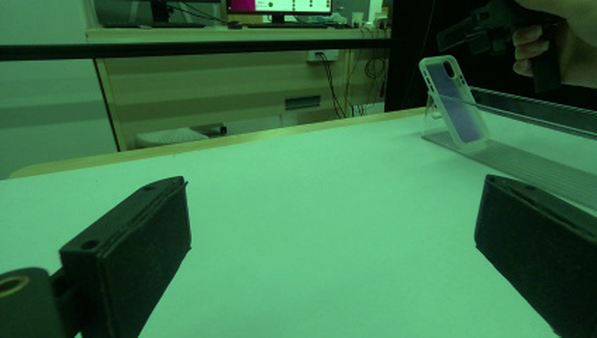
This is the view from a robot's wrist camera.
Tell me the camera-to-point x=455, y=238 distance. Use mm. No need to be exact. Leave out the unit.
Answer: 259
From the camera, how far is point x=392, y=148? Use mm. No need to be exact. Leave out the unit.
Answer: 442
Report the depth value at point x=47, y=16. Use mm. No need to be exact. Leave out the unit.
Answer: 1031
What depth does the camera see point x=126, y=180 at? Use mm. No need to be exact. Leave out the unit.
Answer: 348
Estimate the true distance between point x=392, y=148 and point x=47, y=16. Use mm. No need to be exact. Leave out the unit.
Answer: 1252
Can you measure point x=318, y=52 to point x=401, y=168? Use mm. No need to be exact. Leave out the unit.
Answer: 1303
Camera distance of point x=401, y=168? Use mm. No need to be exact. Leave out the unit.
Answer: 384
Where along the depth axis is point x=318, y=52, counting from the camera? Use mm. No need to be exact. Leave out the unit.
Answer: 1547
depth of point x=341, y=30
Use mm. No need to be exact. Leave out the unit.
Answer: 1558
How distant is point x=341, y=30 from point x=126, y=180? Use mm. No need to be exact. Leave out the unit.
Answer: 1469
